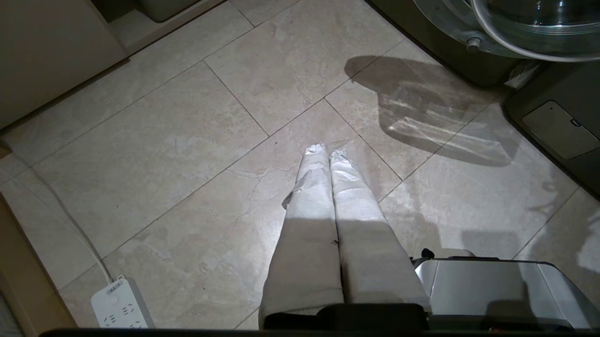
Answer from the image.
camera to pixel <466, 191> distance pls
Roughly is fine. Roughly 87 cm
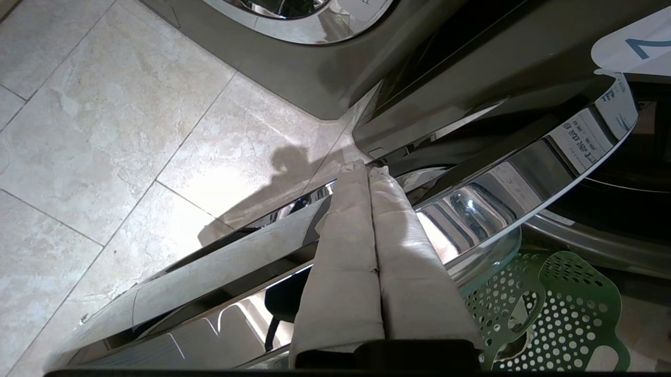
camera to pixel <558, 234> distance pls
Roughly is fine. Roughly 78 cm
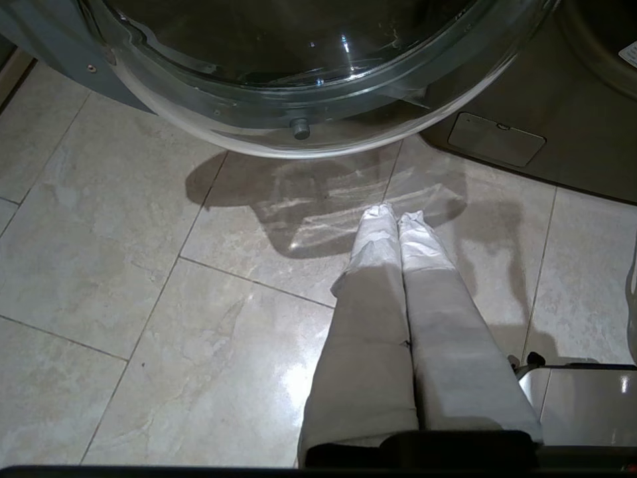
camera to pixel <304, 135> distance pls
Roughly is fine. Roughly 41 cm
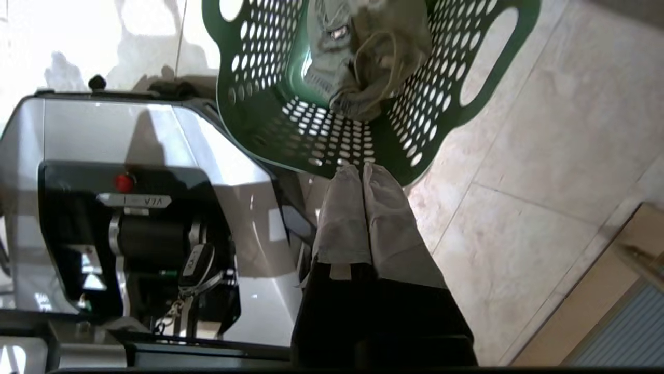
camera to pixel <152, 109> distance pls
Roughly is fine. Roughly 46 cm
